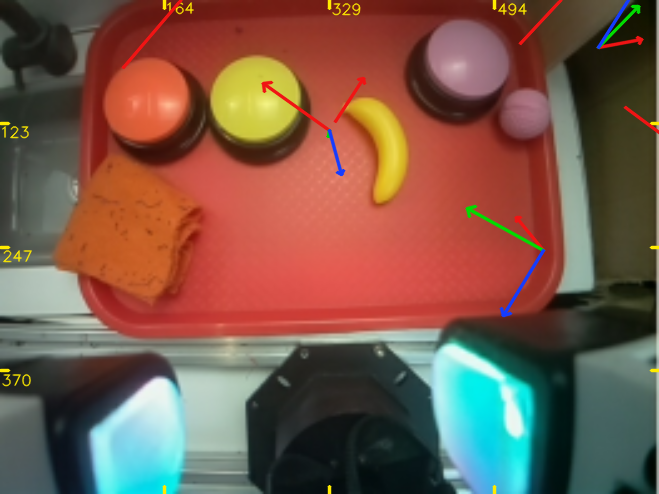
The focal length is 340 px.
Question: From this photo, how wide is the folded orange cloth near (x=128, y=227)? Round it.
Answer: about 10 cm

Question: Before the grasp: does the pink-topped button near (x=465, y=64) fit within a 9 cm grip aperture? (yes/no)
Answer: yes

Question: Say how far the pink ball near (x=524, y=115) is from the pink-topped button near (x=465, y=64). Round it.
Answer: about 6 cm

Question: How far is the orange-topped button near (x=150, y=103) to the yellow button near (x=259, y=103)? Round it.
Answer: about 9 cm

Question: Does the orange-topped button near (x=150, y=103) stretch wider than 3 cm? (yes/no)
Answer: yes

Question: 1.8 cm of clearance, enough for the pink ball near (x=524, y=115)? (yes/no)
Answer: no

